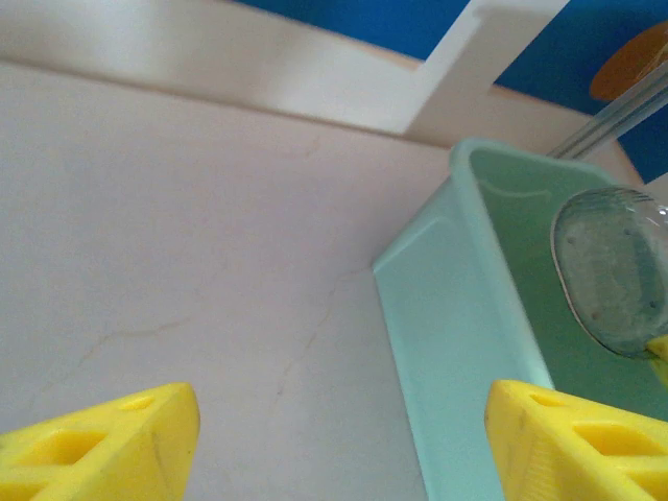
[request] Estimate the distance between the camera and the surface at <253, 241>. Use cm. Leave out the unit.
[reply] 44
[request] Okay, the surface at <646, 379> versus the surface at <418, 73>: which one's closer to the camera?
[reply] surface at <646, 379>
[request] The surface at <583, 368> or the surface at <251, 365>, which one's closer?
[reply] surface at <251, 365>
[request] Which is closest to the camera between the surface at <464, 397> and the surface at <368, 409>?
[reply] surface at <464, 397>
[request] Distance between the surface at <368, 409> and the surface at <464, 397> please
Use cm. Leave out the unit.
[reply] 11
[request] If I drew a straight line from the surface at <251, 365> to the surface at <253, 241>, how long would it be (cm)? Leave out the unit.
[reply] 13
